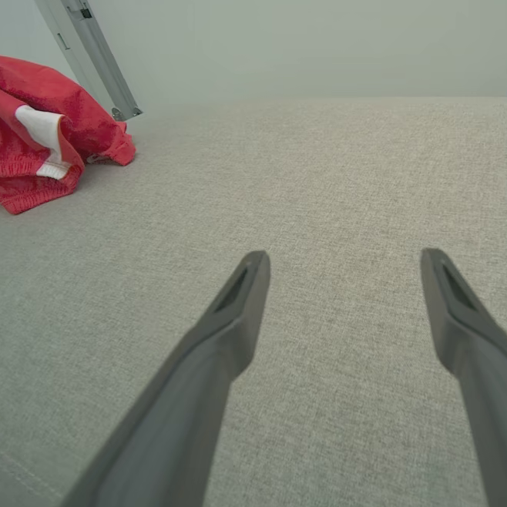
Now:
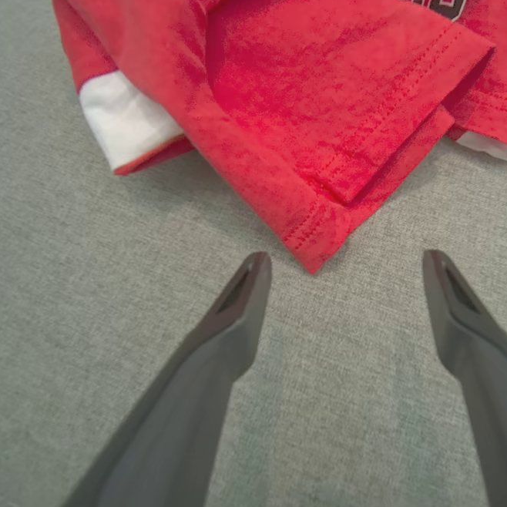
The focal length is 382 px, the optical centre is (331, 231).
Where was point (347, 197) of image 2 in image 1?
hidden
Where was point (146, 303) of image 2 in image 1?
[298, 390]
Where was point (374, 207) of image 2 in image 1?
hidden
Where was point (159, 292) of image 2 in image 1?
[307, 380]
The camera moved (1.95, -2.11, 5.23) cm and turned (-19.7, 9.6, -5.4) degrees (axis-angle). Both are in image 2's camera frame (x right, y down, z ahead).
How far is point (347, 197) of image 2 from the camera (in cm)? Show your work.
In image 1: hidden, so can't triangulate
Depth ≈ 15.9 cm
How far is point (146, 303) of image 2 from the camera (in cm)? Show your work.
In image 1: (298, 390)
Lens distortion: small
With the camera's turn undone = (298, 390) rotated by (19.7, -9.6, 5.4) degrees = (228, 246)
Disparity in x = 228 − 146 = 82 px
Pixels from centre = 228 − 331 = -103 px
Depth = (focal length × move right − pixels from centre × move ahead) / disparity = (382 × 1.95 − (-103) × 5.23) / 82 = (744.9 − (-538.69)) / 82 = 1283.59 / 82 = 15.7 cm
